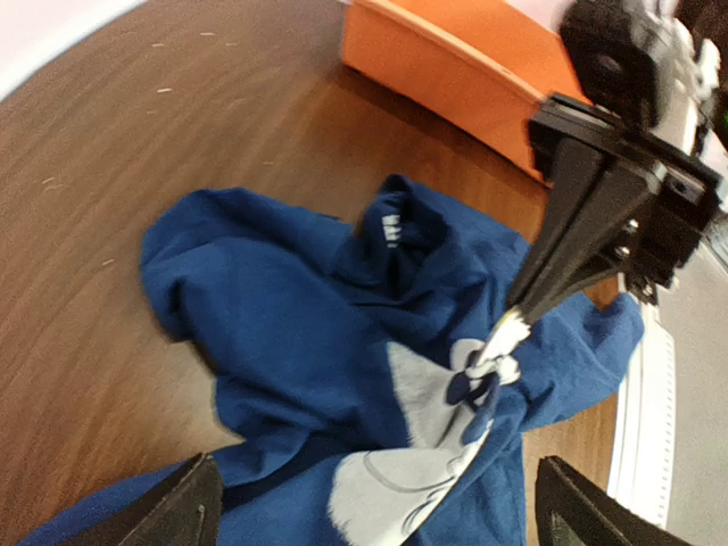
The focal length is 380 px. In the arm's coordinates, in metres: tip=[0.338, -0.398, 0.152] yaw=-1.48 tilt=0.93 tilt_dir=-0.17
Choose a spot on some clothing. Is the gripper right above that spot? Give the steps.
Clothing: pixel (337, 334)
Where the gripper would land: (308, 471)
Error right in the picture ≈ 0.010 m
Error up in the picture ≈ 0.075 m
Picture right, in the arm's axes = (cos(yaw), sin(yaw)) = (cos(-1.48), sin(-1.48)) = (0.091, -0.996)
Picture up, in the arm's axes = (-sin(yaw), cos(yaw)) = (0.996, 0.091)
Move = error right × picture right + error up × picture up = 0.010 × (0.091, -0.996) + 0.075 × (0.996, 0.091) = (0.076, -0.003) m
Goal = tip + move = (0.338, -0.398) + (0.076, -0.003) = (0.414, -0.401) m
Distance to move = √(0.076² + (-0.003)²) = 0.076 m
Lined up (within 0.02 m)? 0.076 ≥ 0.02, so no
